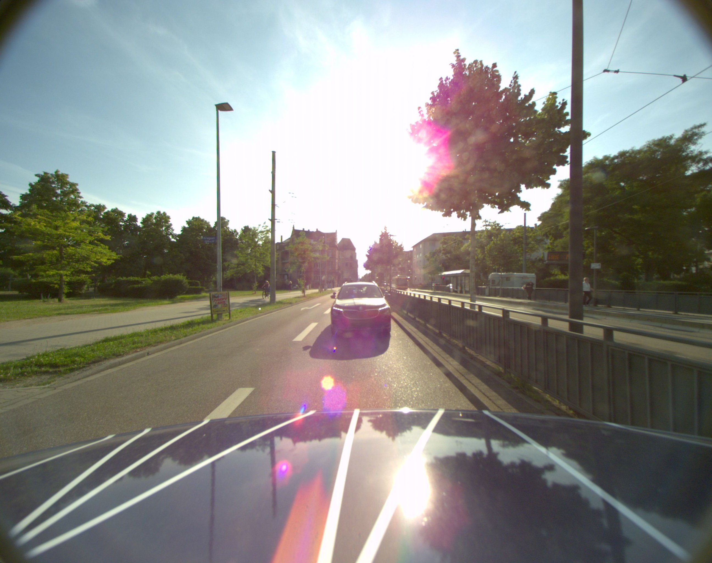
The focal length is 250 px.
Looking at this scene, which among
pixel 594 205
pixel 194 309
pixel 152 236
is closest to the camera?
pixel 194 309

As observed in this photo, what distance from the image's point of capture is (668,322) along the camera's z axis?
9022 millimetres

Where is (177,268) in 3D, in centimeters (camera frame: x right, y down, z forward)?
(-2603, -220, 3625)

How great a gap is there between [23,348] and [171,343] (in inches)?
126

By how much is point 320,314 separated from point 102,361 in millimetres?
8648

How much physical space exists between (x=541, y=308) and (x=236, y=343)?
16.6 metres

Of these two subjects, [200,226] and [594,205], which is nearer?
[594,205]

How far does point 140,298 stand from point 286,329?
75.8 ft

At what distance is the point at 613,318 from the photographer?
35.5 ft

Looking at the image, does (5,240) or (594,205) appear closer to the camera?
(594,205)

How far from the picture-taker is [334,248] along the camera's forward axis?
7709cm

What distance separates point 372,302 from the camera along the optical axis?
776cm

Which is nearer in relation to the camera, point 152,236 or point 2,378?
point 2,378

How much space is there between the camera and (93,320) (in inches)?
414

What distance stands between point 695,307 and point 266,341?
662 inches

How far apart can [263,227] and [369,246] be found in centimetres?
1494

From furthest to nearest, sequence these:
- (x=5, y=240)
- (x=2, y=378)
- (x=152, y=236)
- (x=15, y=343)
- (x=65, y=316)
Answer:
1. (x=152, y=236)
2. (x=5, y=240)
3. (x=65, y=316)
4. (x=15, y=343)
5. (x=2, y=378)

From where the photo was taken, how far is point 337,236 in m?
78.4

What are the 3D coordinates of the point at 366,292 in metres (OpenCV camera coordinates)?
(0.33, 0.30, 9.14)

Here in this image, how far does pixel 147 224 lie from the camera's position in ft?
127

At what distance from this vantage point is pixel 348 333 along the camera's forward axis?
698 cm

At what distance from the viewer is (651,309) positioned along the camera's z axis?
11.8 meters

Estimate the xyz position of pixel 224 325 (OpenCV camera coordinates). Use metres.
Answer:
(-5.14, 1.57, 9.63)
